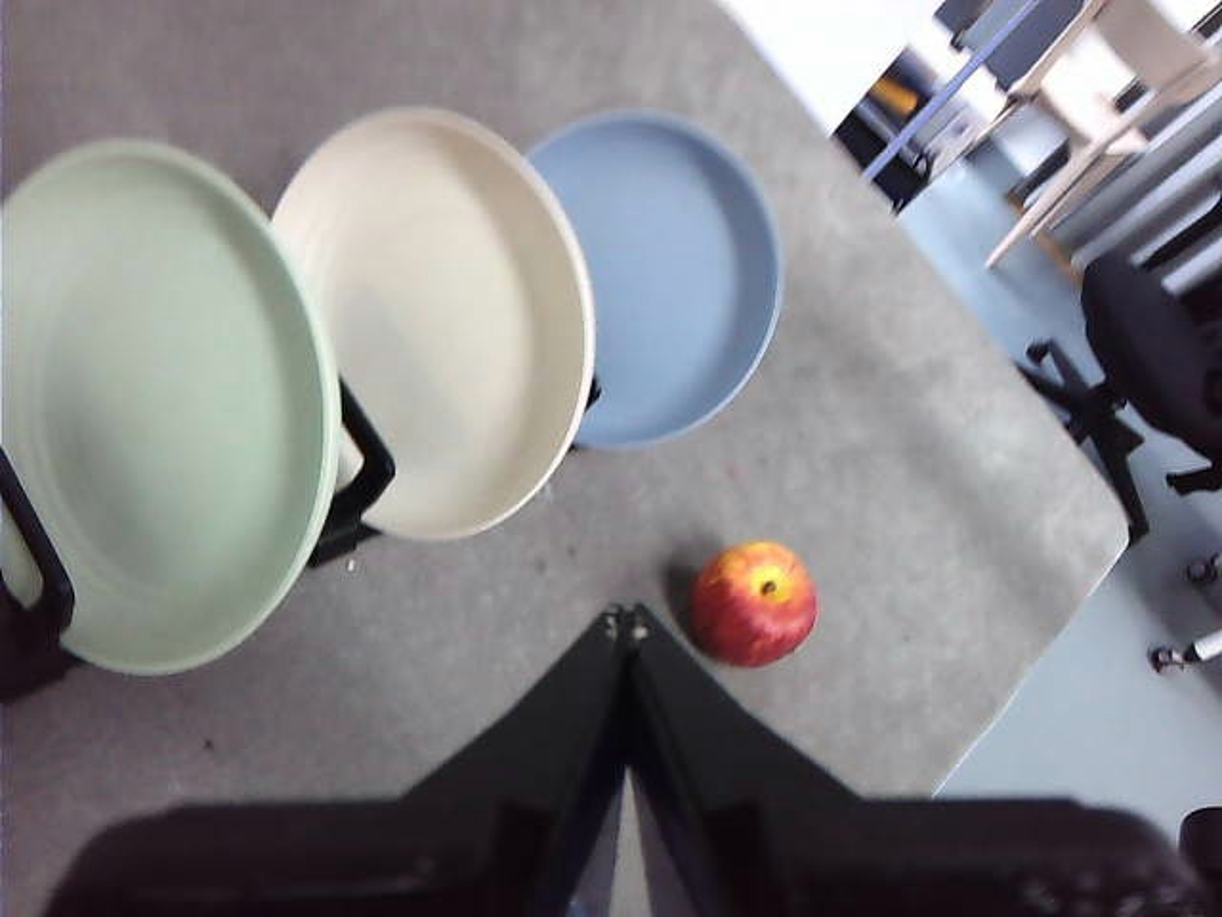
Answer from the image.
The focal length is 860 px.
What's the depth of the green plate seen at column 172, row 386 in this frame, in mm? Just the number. 348
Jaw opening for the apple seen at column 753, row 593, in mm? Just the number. 72
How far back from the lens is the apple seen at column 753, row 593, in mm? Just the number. 494
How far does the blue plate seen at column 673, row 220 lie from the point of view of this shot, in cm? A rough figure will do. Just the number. 50
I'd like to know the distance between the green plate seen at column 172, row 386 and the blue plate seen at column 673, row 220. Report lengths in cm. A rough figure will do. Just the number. 28
